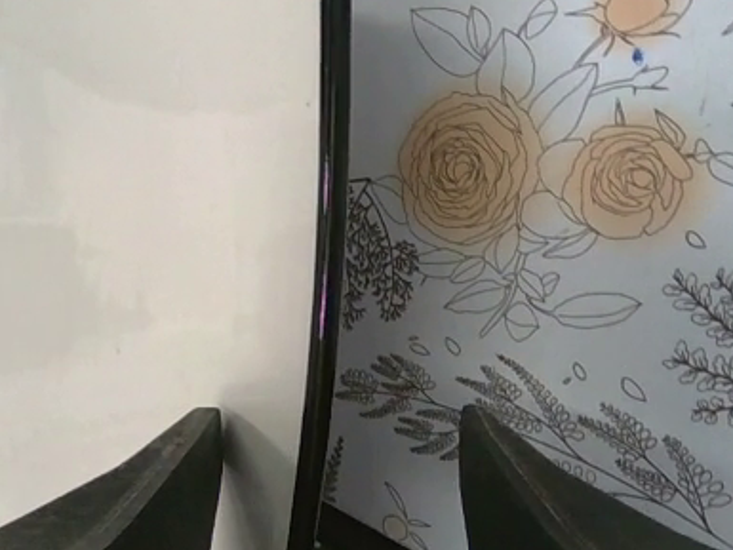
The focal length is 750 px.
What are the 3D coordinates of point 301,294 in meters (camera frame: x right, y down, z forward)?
(-0.011, 0.003, 0.130)

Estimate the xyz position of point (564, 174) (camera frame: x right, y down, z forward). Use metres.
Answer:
(0.047, -0.024, 0.182)

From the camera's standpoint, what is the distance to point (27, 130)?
0.199m

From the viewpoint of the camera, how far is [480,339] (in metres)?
0.196

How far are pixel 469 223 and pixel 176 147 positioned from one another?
3.13 inches

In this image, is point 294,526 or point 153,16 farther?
point 153,16

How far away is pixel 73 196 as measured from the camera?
0.608ft

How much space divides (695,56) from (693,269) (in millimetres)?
46

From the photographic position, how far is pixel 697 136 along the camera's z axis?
0.166m

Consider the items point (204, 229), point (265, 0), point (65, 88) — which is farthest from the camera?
point (65, 88)

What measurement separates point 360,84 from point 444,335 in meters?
0.074

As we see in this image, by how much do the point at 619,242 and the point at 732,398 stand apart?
0.042 metres

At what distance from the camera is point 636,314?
174 millimetres

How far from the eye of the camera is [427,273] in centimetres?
20.4

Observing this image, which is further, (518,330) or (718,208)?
(518,330)

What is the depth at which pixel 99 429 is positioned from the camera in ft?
0.611

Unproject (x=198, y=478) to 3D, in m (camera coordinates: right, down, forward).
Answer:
(-0.028, 0.034, 0.120)

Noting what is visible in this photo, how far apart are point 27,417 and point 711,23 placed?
0.202 meters

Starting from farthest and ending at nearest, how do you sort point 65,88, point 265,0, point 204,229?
point 65,88
point 204,229
point 265,0

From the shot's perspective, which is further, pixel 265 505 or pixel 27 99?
pixel 27 99

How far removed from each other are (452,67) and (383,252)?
0.170 feet

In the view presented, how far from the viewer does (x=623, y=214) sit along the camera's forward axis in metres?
0.175

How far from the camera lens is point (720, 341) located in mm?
165
